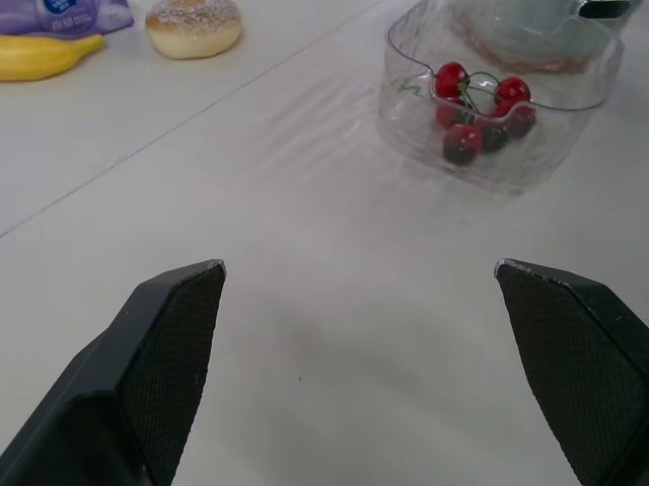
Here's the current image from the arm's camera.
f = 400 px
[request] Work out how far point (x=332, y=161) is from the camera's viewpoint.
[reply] 309 millimeters
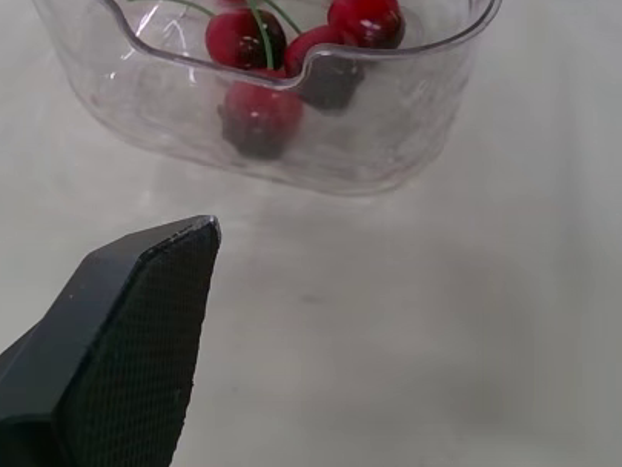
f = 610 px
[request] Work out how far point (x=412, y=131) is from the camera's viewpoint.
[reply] 238 millimeters
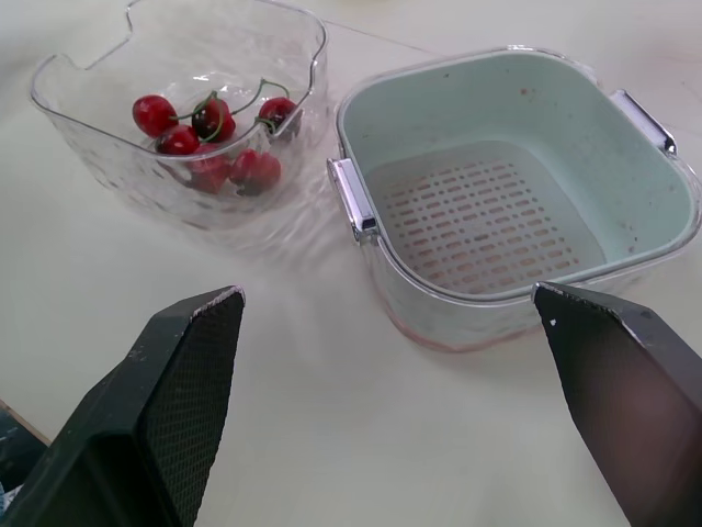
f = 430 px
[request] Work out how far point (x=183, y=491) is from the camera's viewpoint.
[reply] 65 millimeters
